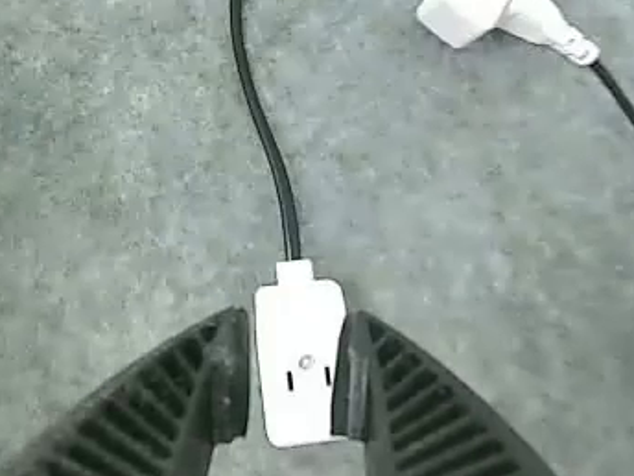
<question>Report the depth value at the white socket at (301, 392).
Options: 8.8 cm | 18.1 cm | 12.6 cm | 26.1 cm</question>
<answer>26.1 cm</answer>
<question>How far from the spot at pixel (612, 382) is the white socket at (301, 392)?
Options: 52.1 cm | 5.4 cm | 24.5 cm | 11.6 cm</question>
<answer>11.6 cm</answer>
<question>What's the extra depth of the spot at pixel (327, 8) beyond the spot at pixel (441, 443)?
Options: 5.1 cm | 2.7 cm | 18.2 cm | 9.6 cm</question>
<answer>18.2 cm</answer>
